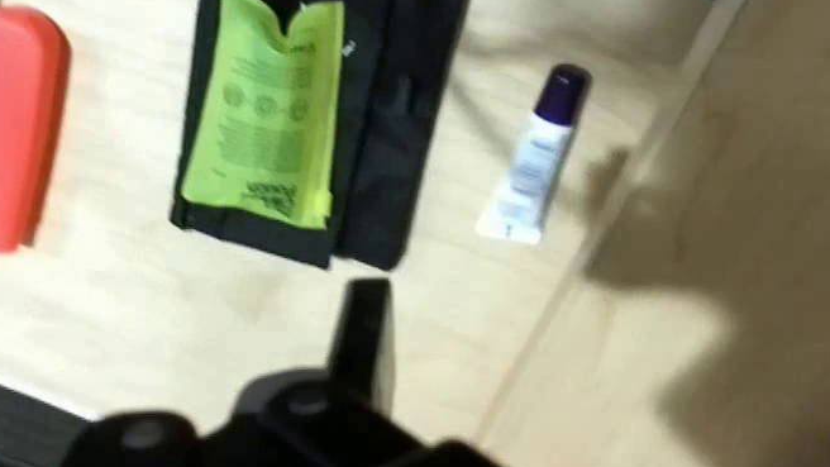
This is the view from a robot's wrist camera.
Looking at the yellow paper, how wide is it? Roughly is fine.
I'd say 5 centimetres.
How long is the yellow paper, measured along its longest visible side? Roughly is fine.
Estimated 9 centimetres.
Work out how far the small tube at (516, 211) is from the camera's viewpoint. Roughly is fine.
Roughly 40 centimetres.
Camera distance of the yellow paper? Roughly is fine.
Depth: 38 centimetres.
